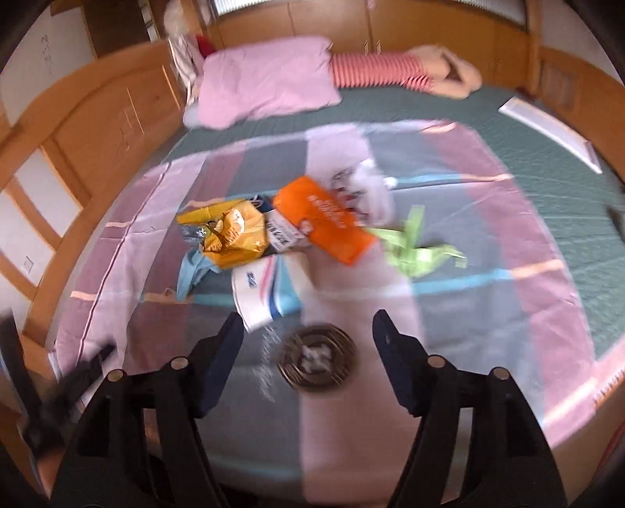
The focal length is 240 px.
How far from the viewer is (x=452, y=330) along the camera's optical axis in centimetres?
22.1

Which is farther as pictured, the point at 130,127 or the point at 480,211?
the point at 130,127

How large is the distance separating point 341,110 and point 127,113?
70.3 cm

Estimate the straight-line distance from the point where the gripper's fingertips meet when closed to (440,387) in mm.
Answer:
81

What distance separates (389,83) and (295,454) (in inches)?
43.07

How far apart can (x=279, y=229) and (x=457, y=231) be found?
0.26m

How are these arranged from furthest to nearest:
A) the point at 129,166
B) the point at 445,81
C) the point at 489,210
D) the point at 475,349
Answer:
the point at 445,81
the point at 129,166
the point at 489,210
the point at 475,349

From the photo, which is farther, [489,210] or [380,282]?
[489,210]

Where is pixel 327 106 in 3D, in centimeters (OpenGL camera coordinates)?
(5.7, 47.2, -66.6)

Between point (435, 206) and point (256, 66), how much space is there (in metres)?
0.80

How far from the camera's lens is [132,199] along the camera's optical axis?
526 mm

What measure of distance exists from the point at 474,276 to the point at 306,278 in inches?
8.35

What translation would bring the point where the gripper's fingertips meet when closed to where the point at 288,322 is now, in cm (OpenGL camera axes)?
(-2.5, -4.2, -13.7)

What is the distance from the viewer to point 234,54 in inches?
27.00

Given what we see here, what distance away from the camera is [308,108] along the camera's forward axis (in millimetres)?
653

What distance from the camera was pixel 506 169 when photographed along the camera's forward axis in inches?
14.25

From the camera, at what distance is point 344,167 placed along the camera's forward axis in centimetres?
42.8

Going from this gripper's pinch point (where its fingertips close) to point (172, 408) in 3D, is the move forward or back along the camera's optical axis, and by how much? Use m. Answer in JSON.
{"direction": "back", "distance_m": 0.078}

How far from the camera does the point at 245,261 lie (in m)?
0.29

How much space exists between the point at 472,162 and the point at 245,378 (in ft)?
1.77

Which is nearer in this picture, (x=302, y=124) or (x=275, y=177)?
(x=275, y=177)

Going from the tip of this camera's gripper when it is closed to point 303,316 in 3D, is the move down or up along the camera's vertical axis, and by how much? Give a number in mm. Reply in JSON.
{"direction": "down", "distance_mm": 35}

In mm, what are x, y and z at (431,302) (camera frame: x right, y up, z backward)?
(140, -57, -248)

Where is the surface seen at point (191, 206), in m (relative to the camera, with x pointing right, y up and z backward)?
(-0.243, 0.096, -0.445)

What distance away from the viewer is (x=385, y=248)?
30.5cm

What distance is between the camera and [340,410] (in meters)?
0.20

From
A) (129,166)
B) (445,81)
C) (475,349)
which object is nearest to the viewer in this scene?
(475,349)
